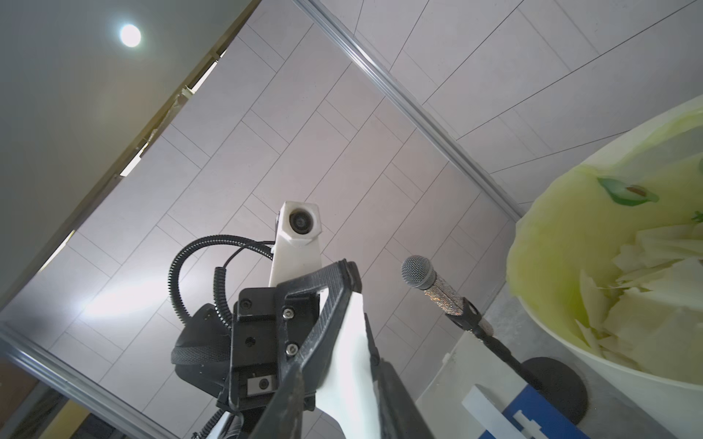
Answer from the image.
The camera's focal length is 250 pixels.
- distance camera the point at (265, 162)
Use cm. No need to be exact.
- Around 65 cm.
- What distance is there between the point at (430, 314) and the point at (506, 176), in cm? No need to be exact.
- Around 40 cm.
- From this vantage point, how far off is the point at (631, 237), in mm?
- Around 298 mm.
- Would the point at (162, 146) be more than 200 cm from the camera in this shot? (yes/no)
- No.
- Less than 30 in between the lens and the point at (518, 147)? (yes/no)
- Yes.
